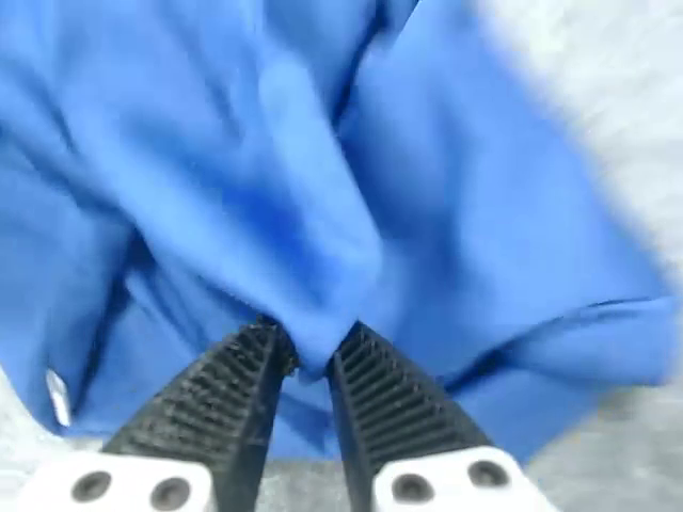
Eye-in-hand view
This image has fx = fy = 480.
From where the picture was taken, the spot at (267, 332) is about 11.8 centimeters away.
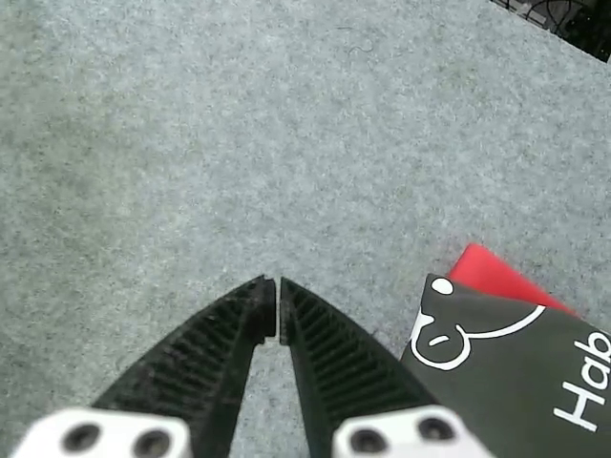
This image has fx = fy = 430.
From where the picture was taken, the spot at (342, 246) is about 27.6 centimeters away.
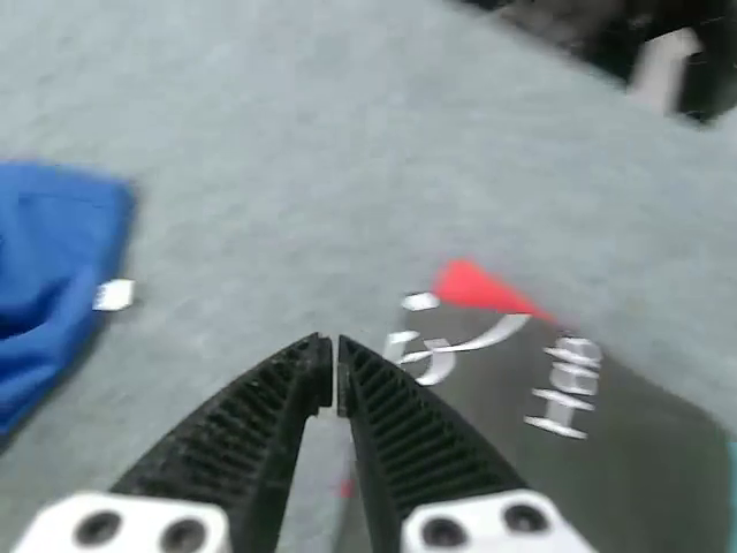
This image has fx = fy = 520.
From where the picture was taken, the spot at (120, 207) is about 29.5 centimeters away.
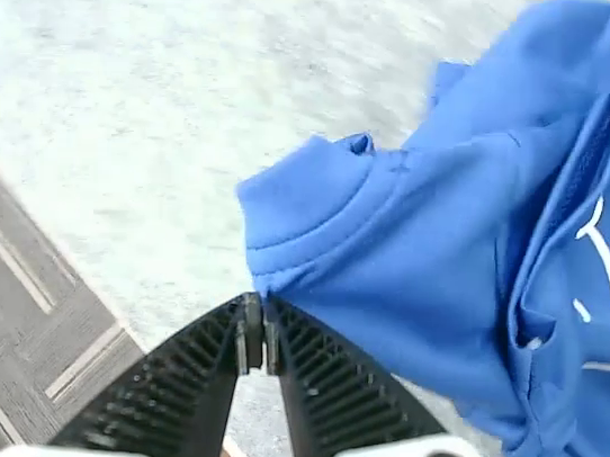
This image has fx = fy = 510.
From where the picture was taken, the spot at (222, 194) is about 27.0 centimeters away.
